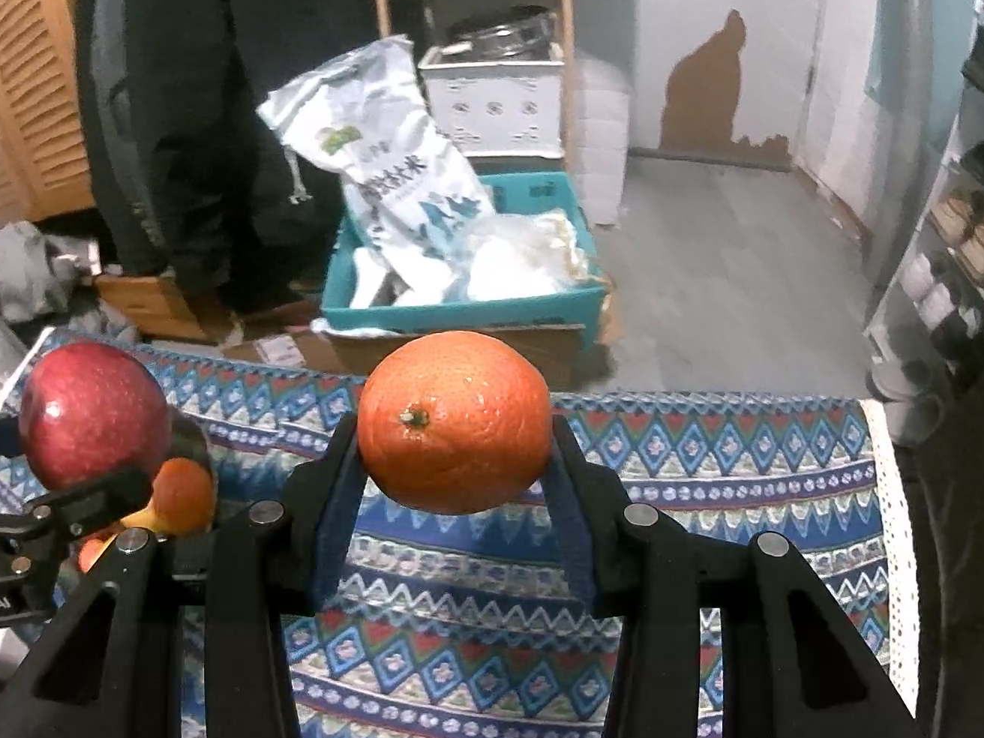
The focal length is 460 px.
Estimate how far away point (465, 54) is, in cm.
72.2
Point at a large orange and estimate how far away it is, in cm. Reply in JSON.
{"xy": [453, 429], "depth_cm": 8.9}
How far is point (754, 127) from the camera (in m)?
1.326
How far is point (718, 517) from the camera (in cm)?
31.6
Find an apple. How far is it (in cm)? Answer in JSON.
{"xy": [94, 412], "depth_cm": 12.6}
